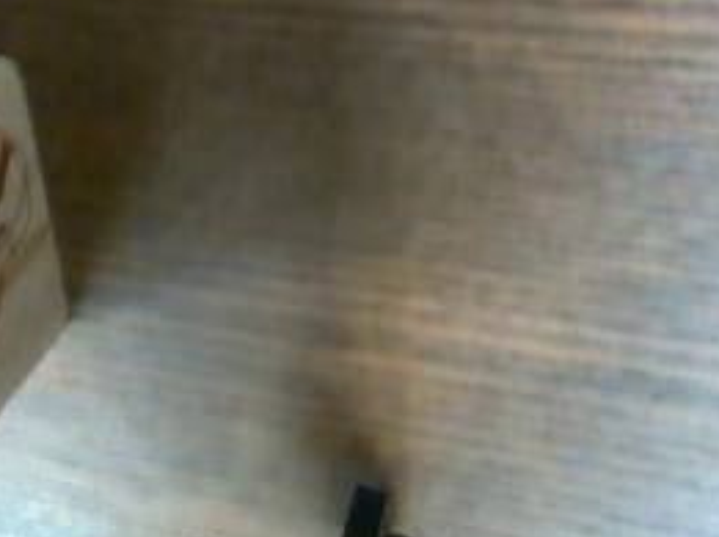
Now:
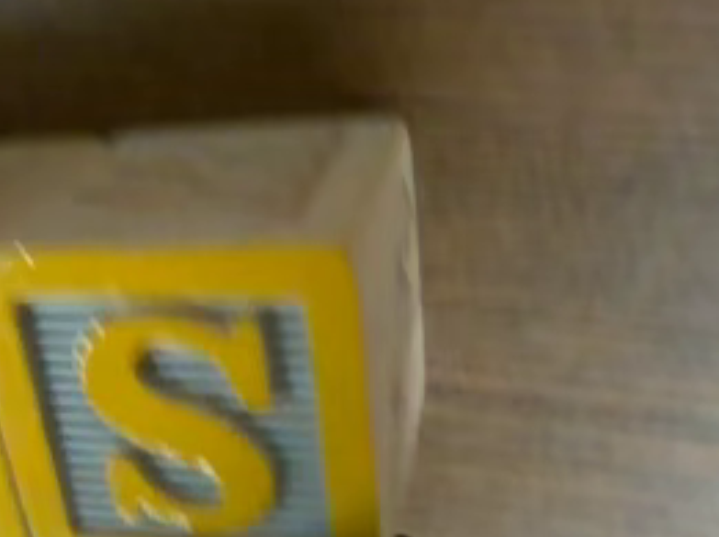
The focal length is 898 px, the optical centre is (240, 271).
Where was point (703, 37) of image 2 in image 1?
out of view
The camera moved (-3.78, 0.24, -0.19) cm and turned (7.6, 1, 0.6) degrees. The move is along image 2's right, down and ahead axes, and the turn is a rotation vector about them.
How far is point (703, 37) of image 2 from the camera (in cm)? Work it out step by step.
In image 1: out of view, so can't triangulate
Depth ≈ 7.3 cm
